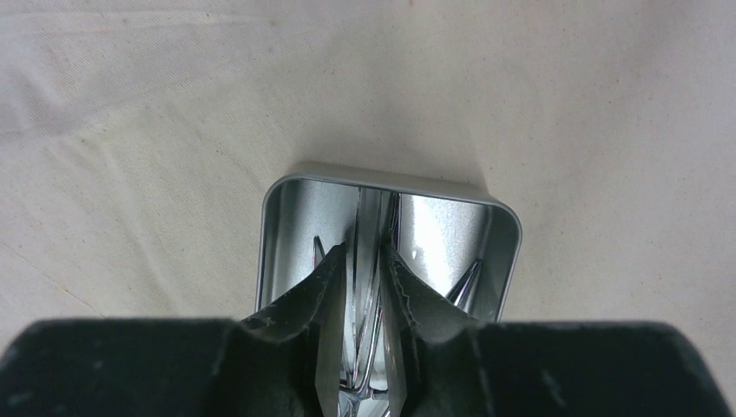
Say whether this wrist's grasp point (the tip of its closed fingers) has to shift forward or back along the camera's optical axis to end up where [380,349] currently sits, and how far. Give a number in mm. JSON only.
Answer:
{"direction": "forward", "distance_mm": 23}

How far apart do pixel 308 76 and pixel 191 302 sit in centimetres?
10.6

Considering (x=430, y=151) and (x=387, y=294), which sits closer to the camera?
(x=387, y=294)

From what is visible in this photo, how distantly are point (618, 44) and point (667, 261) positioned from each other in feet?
0.30

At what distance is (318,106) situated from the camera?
139 mm

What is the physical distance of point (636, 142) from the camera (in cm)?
14.4

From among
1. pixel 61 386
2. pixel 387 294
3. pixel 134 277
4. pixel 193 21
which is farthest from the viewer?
pixel 134 277

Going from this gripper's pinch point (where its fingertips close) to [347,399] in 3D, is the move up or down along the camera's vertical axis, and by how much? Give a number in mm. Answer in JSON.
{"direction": "down", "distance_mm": 73}

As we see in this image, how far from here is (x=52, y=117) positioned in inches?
5.45

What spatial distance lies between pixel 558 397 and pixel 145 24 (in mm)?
159

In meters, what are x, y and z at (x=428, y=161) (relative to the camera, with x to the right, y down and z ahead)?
(0.024, -0.019, 0.145)

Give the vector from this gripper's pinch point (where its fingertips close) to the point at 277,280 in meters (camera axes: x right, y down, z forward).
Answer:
(-0.037, 0.013, 0.012)

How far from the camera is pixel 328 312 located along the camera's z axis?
0.09m

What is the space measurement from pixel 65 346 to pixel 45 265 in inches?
6.36

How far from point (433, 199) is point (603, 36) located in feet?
0.28

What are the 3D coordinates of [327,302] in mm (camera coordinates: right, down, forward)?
(-9, 22, 89)

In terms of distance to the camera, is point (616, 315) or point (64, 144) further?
point (616, 315)

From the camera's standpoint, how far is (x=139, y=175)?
0.474ft

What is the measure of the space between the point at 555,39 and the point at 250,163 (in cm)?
12.1

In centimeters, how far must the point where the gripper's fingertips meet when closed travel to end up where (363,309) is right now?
3.2

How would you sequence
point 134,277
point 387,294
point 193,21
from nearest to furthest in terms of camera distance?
point 387,294
point 193,21
point 134,277

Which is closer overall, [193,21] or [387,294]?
[387,294]

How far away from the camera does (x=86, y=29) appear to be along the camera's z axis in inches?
5.15

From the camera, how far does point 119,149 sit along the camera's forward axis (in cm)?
14.2

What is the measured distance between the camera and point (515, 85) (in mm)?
138

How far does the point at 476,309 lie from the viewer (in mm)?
161

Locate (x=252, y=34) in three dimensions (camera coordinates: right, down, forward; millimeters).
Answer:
(-40, -62, 132)
